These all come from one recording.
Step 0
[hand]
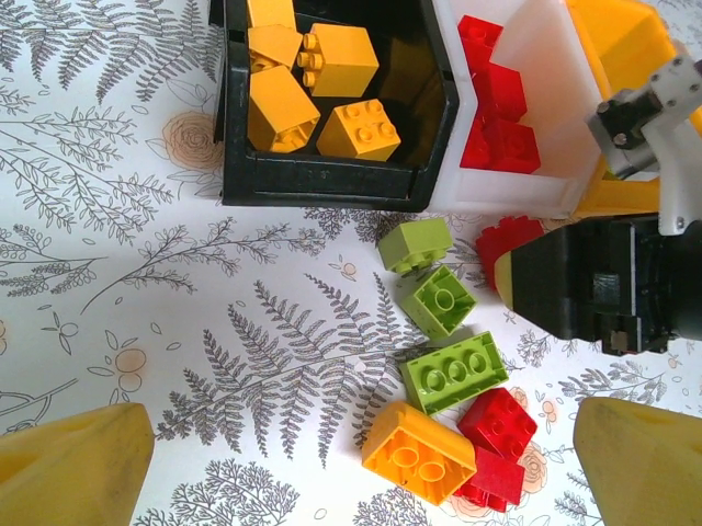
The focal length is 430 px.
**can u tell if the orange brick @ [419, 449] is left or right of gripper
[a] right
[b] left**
a

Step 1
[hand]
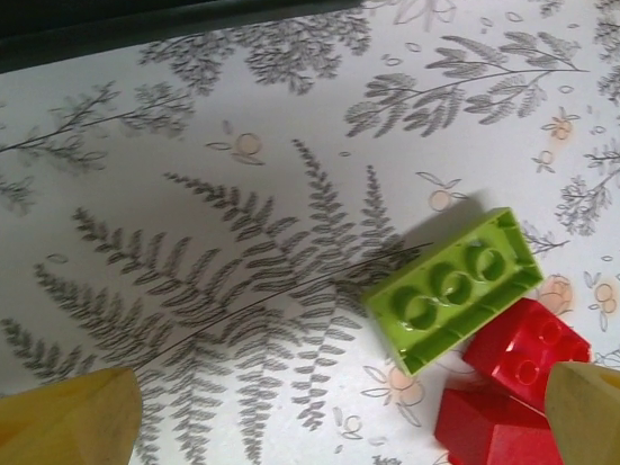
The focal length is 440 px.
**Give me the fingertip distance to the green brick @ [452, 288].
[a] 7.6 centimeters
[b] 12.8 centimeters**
a

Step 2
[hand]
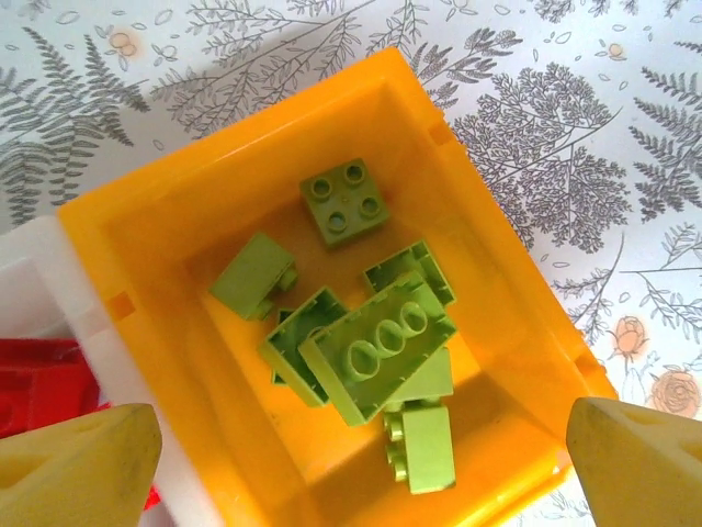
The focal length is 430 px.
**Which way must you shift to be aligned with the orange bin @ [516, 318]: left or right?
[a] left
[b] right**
b

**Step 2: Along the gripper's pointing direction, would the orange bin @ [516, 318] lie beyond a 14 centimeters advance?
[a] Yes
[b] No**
b

